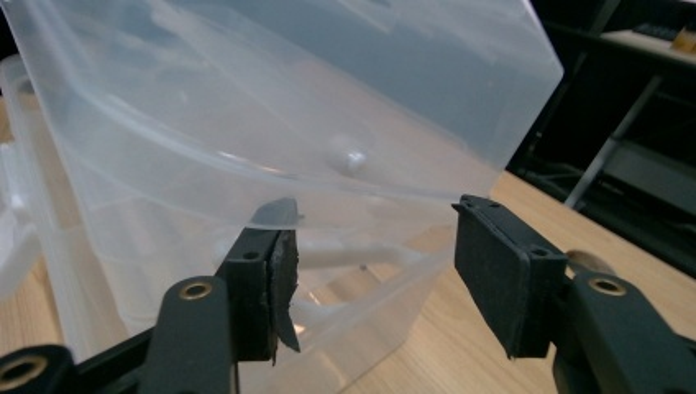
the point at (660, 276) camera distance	347 mm
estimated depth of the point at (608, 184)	1779 mm
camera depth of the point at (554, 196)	1652 mm
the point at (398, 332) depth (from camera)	224 mm
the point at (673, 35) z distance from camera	1052 mm
